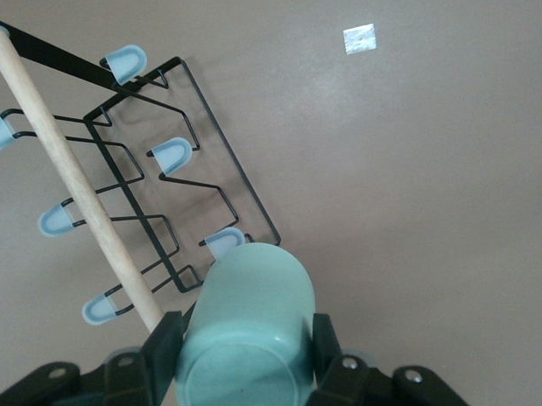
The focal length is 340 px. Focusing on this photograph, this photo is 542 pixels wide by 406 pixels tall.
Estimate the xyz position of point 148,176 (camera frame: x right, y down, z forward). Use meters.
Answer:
(-0.140, -0.030, 0.387)

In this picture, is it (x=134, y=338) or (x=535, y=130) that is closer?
(x=535, y=130)

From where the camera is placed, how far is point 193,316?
0.152 metres

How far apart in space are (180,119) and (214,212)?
0.109 meters

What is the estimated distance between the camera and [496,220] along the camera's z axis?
0.346m

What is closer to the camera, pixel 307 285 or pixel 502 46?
pixel 307 285

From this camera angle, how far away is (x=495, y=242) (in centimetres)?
34.9

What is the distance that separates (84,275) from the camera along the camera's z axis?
16.29 inches

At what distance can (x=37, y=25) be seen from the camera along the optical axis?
38.0cm

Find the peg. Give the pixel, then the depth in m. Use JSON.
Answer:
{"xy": [221, 241], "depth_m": 0.252}

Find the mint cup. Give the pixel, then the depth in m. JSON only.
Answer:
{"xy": [245, 345], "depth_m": 0.128}

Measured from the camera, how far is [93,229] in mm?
205

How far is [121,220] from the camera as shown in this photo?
38.2cm

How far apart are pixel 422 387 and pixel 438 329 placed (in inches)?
12.36

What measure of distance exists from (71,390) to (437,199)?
1.139 ft

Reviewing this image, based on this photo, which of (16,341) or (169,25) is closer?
(169,25)

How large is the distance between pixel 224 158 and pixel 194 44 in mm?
126

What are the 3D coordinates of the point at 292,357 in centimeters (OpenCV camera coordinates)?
(0.8, 5.9, 12.8)

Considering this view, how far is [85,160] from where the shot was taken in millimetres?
394
